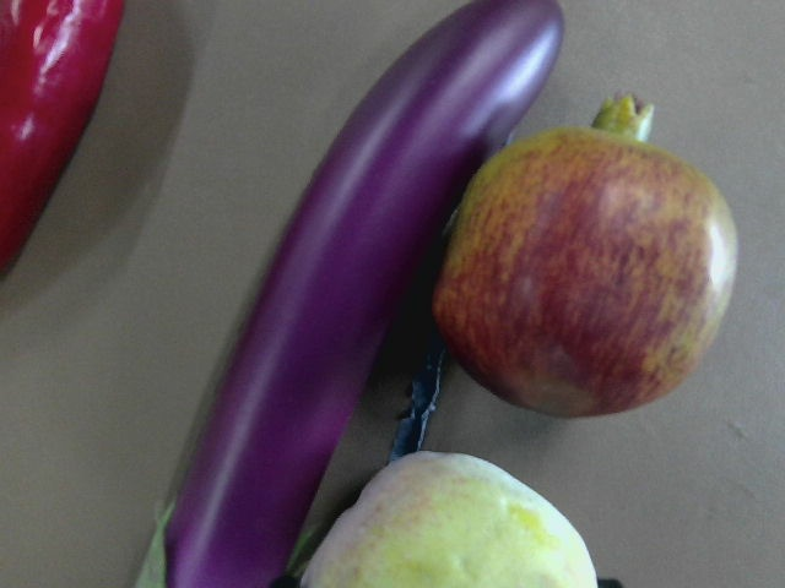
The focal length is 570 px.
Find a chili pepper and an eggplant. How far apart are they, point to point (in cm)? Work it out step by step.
Chili pepper: at (55, 42), depth ≈ 16.7 cm
Eggplant: at (448, 103), depth ≈ 16.1 cm
Difference across the image ≈ 11.7 cm
Depth difference = 16.7 - 16.1 = 0.6 cm
Straight-line distance = sqrt(difference across the image^2 + depth difference^2) = sqrt(11.7^2 + 0.6^2) = 11.7 cm
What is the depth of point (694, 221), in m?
0.124
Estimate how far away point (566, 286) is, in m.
0.123
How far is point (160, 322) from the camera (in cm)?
18.8
